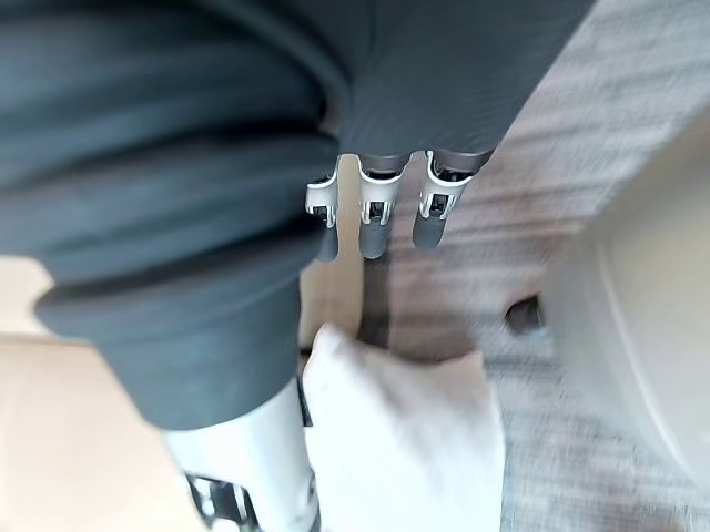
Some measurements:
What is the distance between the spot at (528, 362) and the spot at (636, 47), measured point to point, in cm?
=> 55.4
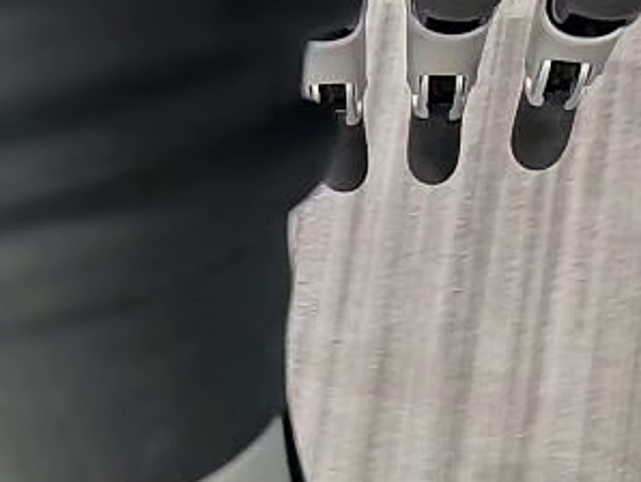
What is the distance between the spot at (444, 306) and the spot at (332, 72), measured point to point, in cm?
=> 47.6
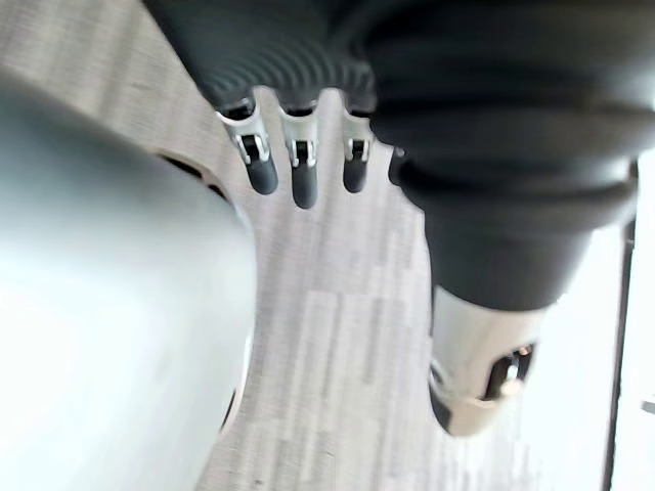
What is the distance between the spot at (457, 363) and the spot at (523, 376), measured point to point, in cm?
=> 1.5
